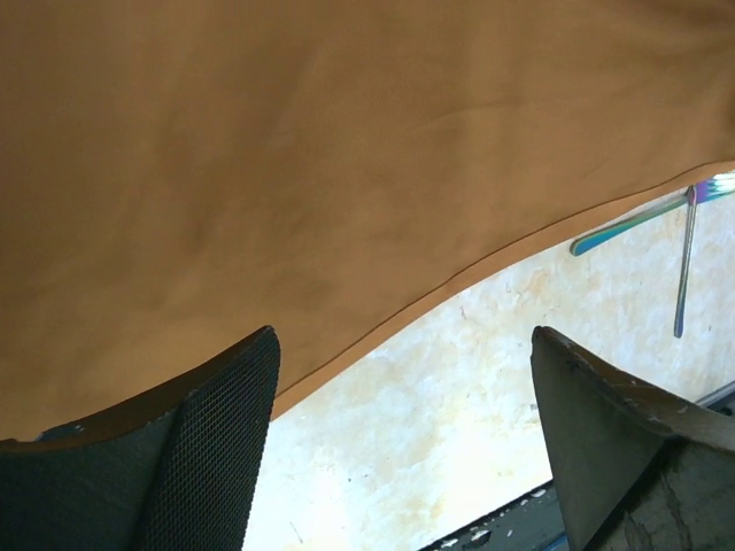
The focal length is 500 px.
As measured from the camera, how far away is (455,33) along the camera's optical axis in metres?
0.255

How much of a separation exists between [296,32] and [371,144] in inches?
2.35

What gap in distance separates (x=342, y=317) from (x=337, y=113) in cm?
10.2

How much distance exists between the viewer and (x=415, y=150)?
0.854ft

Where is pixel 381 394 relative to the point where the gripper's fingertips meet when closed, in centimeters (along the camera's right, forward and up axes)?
(-0.3, 14.0, -5.0)

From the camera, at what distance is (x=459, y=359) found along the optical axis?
314mm

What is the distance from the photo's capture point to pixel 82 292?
20.1 centimetres

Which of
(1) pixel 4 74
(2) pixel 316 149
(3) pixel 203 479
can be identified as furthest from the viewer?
(2) pixel 316 149

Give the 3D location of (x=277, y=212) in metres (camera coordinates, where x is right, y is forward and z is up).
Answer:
(-0.041, 0.232, 0.029)

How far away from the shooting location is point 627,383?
94mm

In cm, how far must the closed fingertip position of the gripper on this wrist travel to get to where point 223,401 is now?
6.0

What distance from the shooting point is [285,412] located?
0.259 meters

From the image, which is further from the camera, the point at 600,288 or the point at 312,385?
the point at 600,288

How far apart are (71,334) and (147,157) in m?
0.076

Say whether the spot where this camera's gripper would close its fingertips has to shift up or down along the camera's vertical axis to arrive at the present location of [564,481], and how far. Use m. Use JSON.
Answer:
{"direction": "down", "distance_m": 0.030}

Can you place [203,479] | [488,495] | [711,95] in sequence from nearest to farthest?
1. [203,479]
2. [711,95]
3. [488,495]

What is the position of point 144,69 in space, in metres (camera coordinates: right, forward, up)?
(-0.084, 0.193, 0.078)

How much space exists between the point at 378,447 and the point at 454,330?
8.4cm

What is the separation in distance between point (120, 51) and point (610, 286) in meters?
0.353

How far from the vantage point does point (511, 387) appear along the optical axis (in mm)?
346

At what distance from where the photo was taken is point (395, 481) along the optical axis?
0.311m

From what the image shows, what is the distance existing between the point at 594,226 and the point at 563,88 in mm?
108

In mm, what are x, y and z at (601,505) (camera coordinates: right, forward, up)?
(45, 93, -45)

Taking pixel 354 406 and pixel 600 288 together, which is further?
pixel 600 288

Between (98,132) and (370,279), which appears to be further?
(370,279)

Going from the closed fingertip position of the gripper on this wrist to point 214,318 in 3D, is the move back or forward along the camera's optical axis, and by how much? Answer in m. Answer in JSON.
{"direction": "forward", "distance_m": 0.081}

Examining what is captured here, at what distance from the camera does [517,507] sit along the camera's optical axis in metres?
0.382
